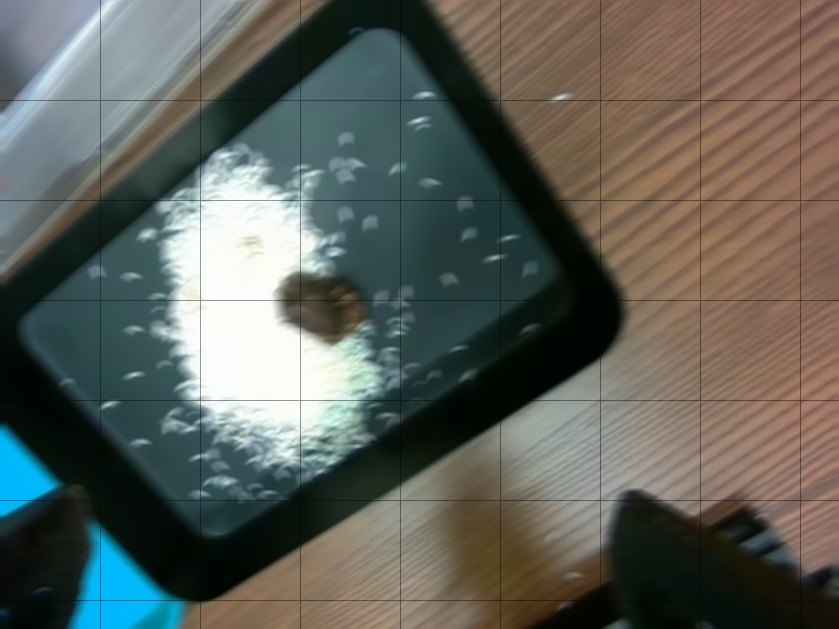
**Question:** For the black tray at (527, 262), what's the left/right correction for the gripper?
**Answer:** 8.7 centimetres right

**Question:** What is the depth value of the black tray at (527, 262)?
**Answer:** approx. 27.7 centimetres

